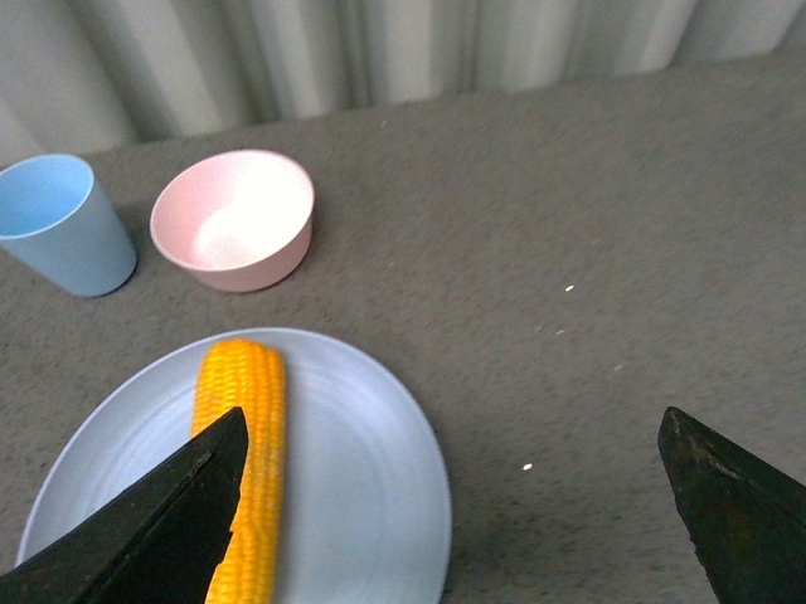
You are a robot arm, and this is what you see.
If this photo were rotated 90 degrees counterclockwise, would the corn at (242, 374) end up nearer the bottom or top?

Bottom.

Suppose the corn at (242, 374) and a cup placed at the exact middle of the image trade positions. Which way does the corn at (242, 374) travel, right or left?

Right.

A graduated filter darkens the photo progressively toward its bottom edge. Which of the cup at (59, 223) or the corn at (242, 374) gets darkened more?

The corn.

